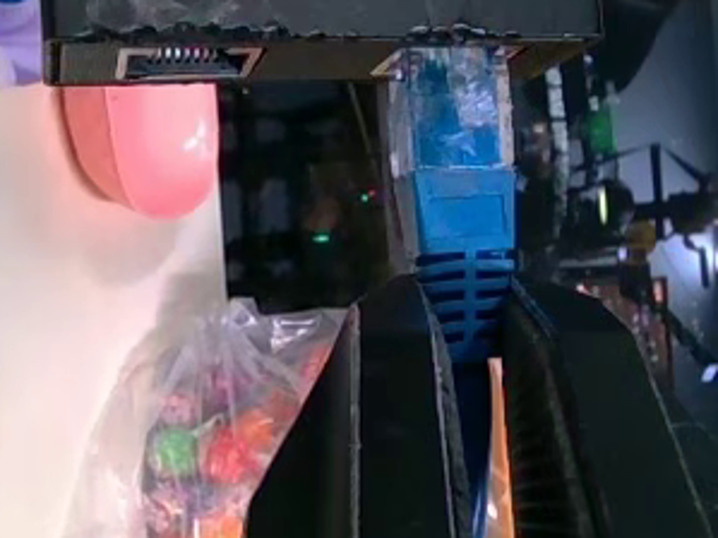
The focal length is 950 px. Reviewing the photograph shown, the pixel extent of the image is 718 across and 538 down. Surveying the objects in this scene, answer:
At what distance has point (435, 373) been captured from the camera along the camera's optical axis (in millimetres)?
80

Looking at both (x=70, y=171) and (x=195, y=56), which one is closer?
(x=195, y=56)

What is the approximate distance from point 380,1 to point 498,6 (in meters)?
0.013

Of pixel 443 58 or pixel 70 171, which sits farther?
pixel 70 171

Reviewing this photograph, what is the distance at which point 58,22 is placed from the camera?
0.284ft

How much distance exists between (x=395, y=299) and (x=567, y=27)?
3.6cm

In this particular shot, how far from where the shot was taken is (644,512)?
0.065m

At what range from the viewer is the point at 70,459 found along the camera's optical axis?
1.401 ft

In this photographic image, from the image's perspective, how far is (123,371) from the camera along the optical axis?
18.73 inches

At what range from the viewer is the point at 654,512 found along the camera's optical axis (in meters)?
0.066

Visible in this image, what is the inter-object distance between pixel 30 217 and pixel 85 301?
0.205 ft

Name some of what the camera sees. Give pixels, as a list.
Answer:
- blue Ethernet cable (452, 186)

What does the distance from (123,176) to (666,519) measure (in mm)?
385

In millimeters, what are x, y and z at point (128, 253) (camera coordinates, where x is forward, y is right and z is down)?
(526, -130, -9)

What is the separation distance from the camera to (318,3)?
0.096 metres

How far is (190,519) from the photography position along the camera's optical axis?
1.387 ft

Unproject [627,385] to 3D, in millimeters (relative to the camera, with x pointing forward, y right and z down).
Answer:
(77, 21, 9)

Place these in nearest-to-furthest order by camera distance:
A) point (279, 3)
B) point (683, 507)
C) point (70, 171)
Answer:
point (683, 507), point (279, 3), point (70, 171)
